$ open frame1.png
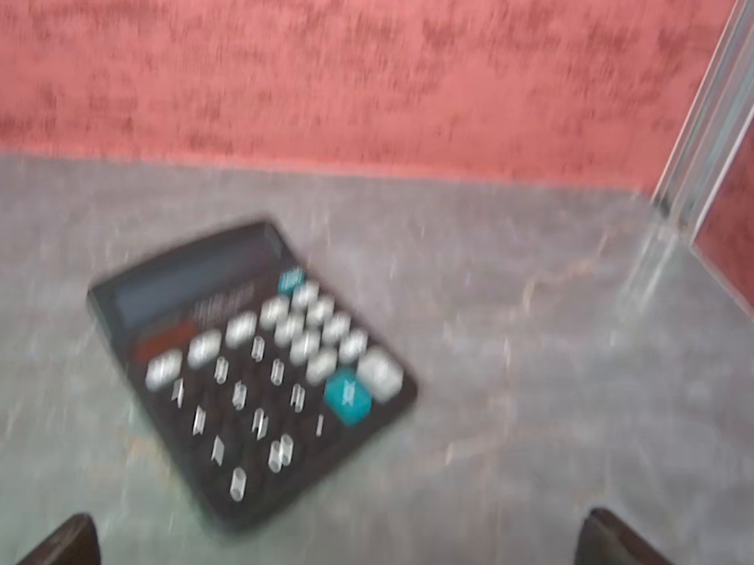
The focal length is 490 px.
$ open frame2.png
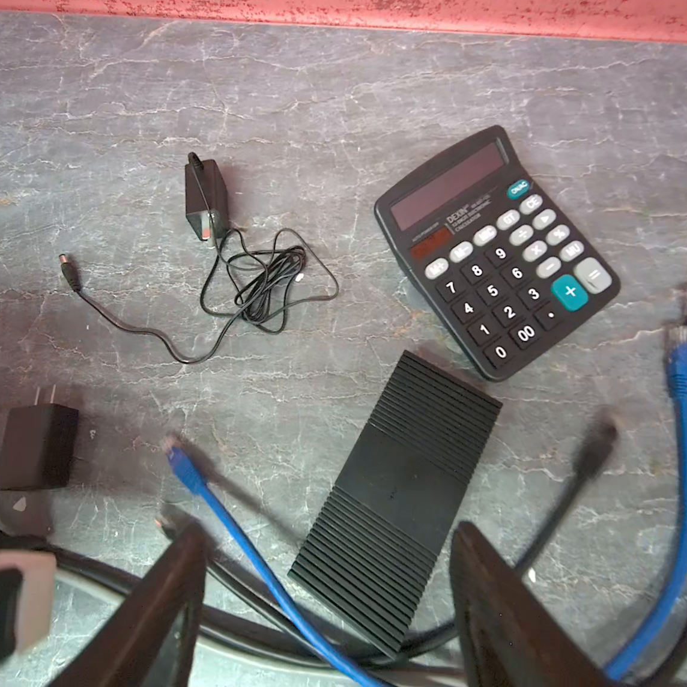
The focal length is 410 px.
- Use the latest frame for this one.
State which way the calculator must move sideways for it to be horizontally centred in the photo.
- Left.
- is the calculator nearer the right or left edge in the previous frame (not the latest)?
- Left.
